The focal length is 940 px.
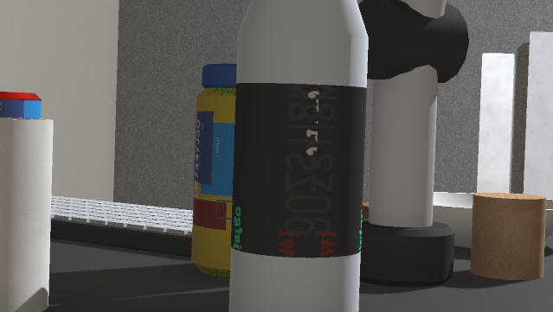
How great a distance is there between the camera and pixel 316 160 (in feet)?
1.331

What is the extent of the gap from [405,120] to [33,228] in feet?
0.769

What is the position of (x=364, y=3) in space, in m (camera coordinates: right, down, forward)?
(0.055, -0.095, 0.581)

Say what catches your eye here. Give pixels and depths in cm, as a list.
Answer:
- cylinder [508, 236]: 60.3 cm

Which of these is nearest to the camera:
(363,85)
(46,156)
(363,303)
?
(363,85)

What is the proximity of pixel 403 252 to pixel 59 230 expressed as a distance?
0.291 meters

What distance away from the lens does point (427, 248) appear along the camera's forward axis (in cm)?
56.5

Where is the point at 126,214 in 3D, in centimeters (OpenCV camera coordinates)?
(-12.0, 4.7, 75.8)

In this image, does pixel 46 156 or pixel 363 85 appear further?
pixel 46 156

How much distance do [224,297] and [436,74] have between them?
19.3 centimetres

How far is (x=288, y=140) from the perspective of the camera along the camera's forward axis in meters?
0.405

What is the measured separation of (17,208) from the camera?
45.0cm

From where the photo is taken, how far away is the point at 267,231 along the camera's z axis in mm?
409

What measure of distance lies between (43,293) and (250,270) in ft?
0.391

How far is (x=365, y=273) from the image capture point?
572mm

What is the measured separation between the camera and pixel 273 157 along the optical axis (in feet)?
1.337

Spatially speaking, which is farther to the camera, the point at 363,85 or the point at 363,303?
the point at 363,303

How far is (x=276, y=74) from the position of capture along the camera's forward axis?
1.331 feet
